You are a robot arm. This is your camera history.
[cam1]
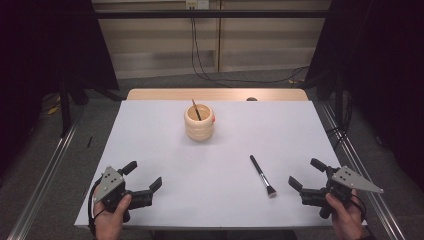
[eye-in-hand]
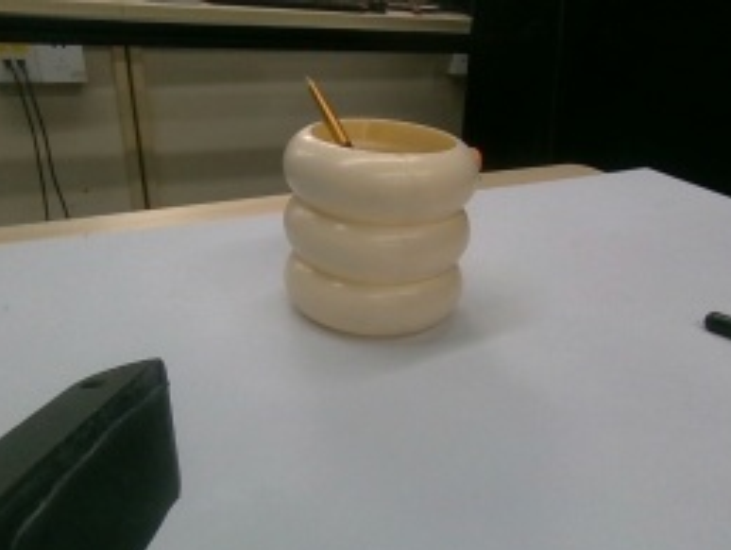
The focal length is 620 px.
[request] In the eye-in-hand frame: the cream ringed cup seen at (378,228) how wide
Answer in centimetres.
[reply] 9.7
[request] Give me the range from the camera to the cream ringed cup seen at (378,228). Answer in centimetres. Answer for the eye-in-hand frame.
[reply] 30.2
